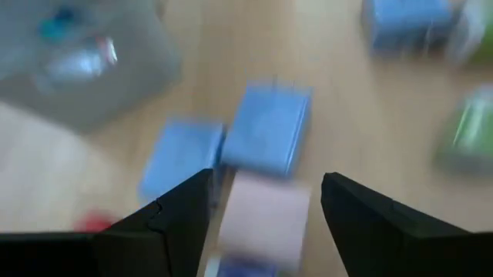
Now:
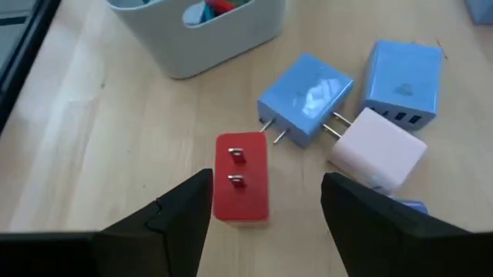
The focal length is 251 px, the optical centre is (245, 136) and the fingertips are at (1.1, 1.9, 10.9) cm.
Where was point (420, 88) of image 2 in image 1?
[275, 138]
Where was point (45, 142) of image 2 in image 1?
out of view
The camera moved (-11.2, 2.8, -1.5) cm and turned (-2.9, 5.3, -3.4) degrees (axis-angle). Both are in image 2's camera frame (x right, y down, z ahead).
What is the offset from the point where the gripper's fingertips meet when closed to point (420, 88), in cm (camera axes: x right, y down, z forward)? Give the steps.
Match in image 1: (275, 138)
Lens distortion: small
Corrected for the turn = (275, 138) rotated by (2.9, -5.3, 3.4) degrees = (252, 126)
Shift in x = 252 − 420 = -168 px
Pixels from centre = 252 − 245 = 7 px
Depth = (focal length × move right − pixels from centre × move ahead) ÷ shift = (251 × (-11.2) − 7 × (-1.5)) ÷ (-168) = (-2811.2 − (-10.5)) ÷ (-168) = -2800.7 ÷ (-168) = 16.7 cm
Right of the camera ≈ 11.8 cm
Down from the camera ≈ -3.3 cm
Offset = (right, down, depth) − fingertips = (11.8, -3.3, 16.7) − (1.1, 1.9, 10.9) = (10.7, -5.2, 5.8) cm
Between the fingers? no
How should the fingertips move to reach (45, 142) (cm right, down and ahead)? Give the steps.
Match in image 1: out of view, so can't triangulate
Estimated depth ≈ 21.8 cm
Right of the camera ≈ -17.6 cm
Down from the camera ≈ 0.5 cm
Offset = (right, down, depth) − fingertips = (-17.6, 0.5, 21.8) − (1.1, 1.9, 10.9) = (-18.7, -1.4, 10.9) cm
Between the fingers? no
